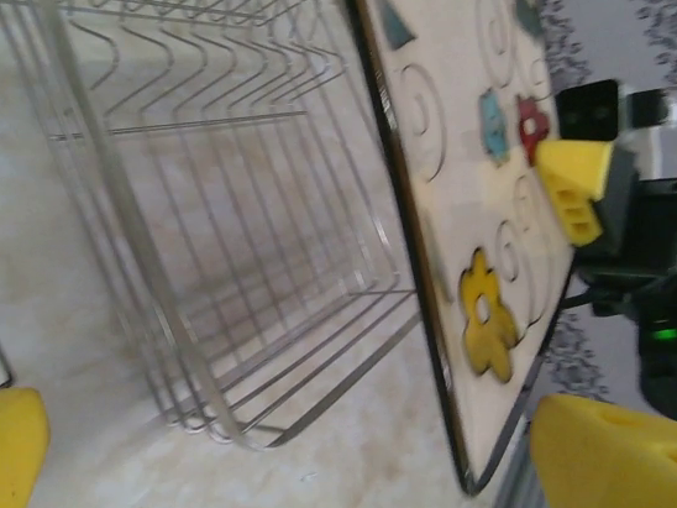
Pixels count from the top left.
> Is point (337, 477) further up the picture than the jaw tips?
No.
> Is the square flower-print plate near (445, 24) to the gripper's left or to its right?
Right.
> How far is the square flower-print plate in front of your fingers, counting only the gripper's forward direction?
123 millimetres.
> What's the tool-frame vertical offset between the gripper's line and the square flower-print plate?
65 millimetres up.
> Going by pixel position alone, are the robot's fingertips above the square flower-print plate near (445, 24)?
No.
